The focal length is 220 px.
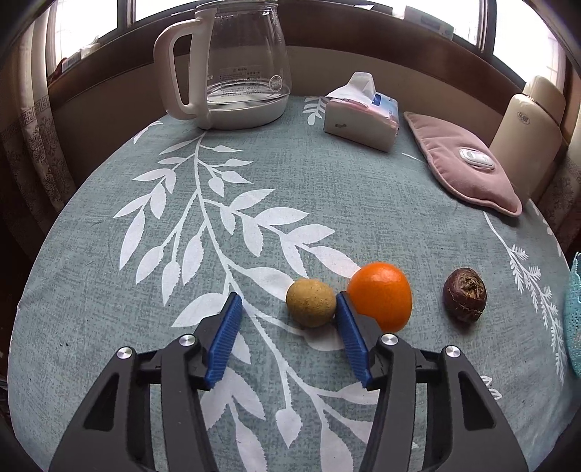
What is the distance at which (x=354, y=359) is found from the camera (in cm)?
8.1

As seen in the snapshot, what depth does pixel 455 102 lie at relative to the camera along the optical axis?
340 mm

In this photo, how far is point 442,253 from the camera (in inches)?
6.06

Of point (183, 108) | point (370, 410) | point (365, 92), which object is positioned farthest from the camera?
point (365, 92)

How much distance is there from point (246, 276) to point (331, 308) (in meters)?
0.06

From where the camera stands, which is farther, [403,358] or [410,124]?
[410,124]

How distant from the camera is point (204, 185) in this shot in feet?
0.59

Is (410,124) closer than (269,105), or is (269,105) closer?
(269,105)

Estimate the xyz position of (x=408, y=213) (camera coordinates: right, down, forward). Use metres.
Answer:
(0.106, -0.023, 0.176)

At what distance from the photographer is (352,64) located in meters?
0.34

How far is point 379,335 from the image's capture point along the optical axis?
81 millimetres

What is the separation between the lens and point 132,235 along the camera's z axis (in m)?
0.14

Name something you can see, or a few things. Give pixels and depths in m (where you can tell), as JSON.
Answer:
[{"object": "dark brown wrinkled fruit", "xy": [465, 300], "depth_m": 0.110}, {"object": "small tan-green round fruit", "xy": [311, 303], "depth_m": 0.108}, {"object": "glass kettle", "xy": [232, 69]}]

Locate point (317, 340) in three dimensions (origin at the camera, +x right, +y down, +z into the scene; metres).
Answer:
(0.016, 0.055, 0.115)

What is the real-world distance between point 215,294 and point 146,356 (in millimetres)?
61

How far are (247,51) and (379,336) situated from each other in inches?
12.65

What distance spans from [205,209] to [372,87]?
293mm

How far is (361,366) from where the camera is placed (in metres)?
0.07
